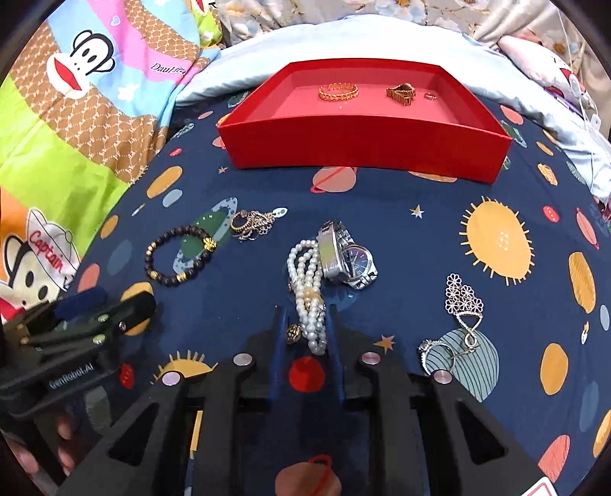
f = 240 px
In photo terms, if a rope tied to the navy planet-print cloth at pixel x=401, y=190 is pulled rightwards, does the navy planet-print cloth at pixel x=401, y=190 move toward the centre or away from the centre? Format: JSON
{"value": "away from the centre"}
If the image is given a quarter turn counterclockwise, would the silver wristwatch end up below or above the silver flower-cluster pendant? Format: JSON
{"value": "below"}
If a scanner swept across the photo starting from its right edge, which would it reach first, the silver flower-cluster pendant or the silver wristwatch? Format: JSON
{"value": "the silver flower-cluster pendant"}
